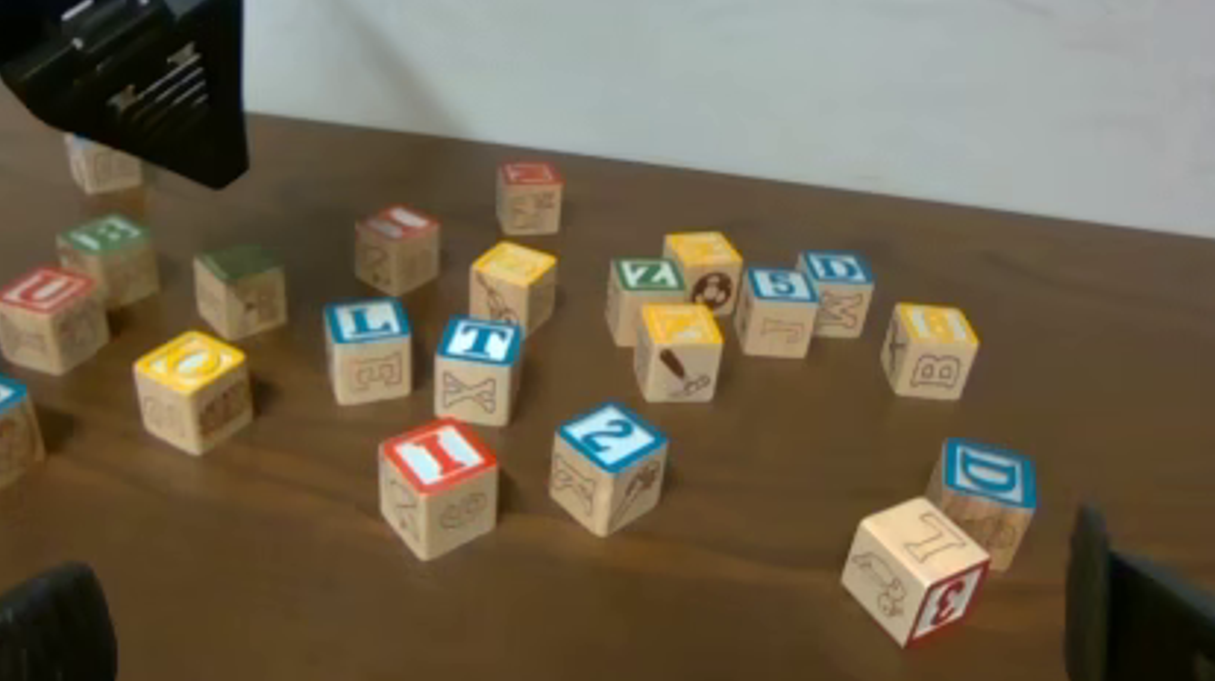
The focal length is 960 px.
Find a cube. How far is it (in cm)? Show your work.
Location: (920, 562)
Endpoints: (865, 520), (962, 617)
Span in the image = sqrt((962 - 865)**2 + (617 - 520)**2) = 137 px
Real span ~ 4.4 cm
Distance from the camera = focal length * real span / span in the image = 960 * 4.4 / 137 = 30.8 cm
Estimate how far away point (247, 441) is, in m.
0.361
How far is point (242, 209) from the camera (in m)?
0.516
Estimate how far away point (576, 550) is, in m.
0.328
